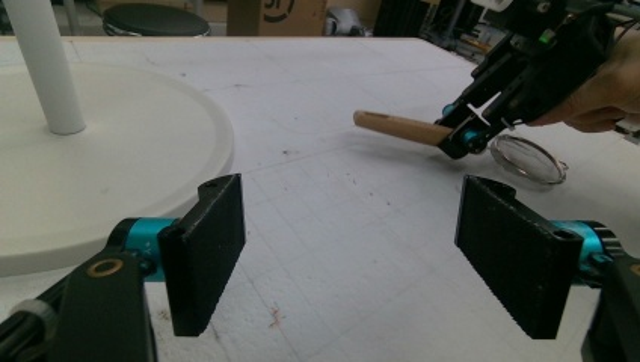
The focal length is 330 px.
<question>What is the distance between the camera and the handle located at (x=400, y=127)?</question>
<answer>0.288 m</answer>
<question>What is the distance between the camera and pixel (x=471, y=331)?</question>
<answer>0.174 m</answer>
<question>What is the distance between the camera and pixel (x=165, y=118)?</question>
<answer>0.248 m</answer>
<question>What is the distance between the camera and pixel (x=369, y=130)?</question>
<answer>0.324 m</answer>
<question>What is the distance between the camera and pixel (x=619, y=39)?</question>
<answer>0.221 m</answer>
<question>What is the distance between the camera and pixel (x=289, y=261)?</question>
<answer>0.183 m</answer>
<question>depth of pixel (x=165, y=39)</question>
<answer>0.392 m</answer>
<question>Could you tell me how far apart the handle located at (x=400, y=127) and pixel (x=471, y=331) really are?</question>
<answer>0.171 m</answer>
